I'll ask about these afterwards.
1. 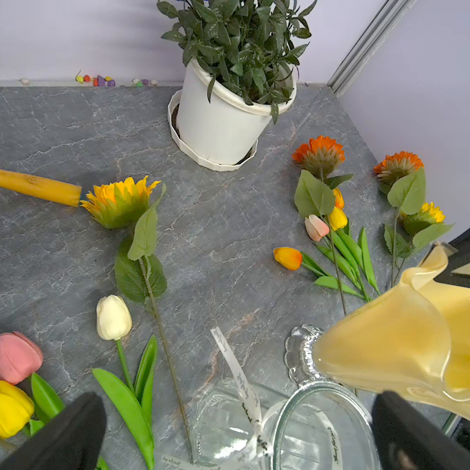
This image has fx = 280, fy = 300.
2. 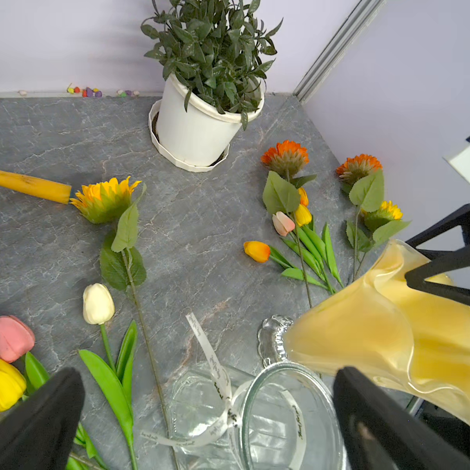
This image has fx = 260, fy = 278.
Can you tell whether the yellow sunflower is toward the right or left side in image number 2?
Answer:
left
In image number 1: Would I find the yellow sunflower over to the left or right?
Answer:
left
